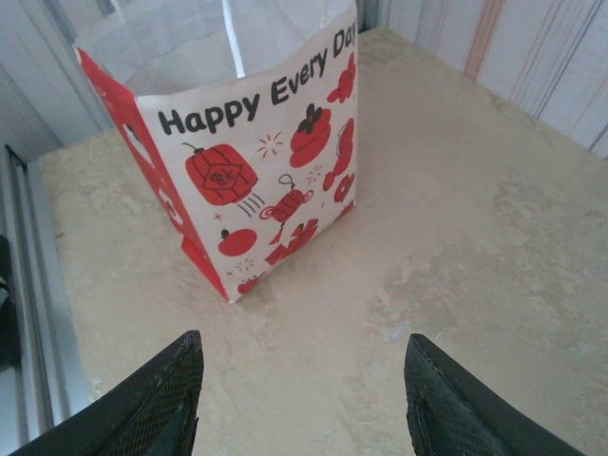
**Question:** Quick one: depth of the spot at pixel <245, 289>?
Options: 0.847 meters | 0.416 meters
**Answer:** 0.416 meters

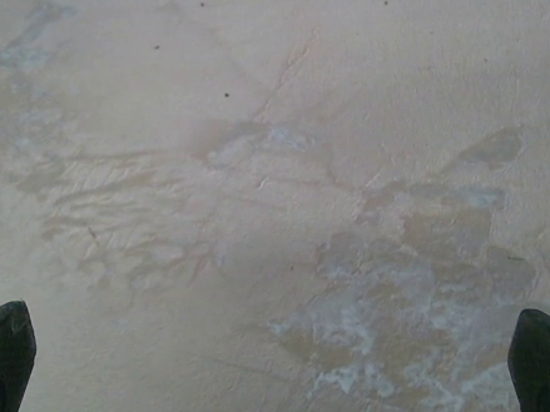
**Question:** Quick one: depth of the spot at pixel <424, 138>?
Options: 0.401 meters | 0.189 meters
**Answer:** 0.189 meters

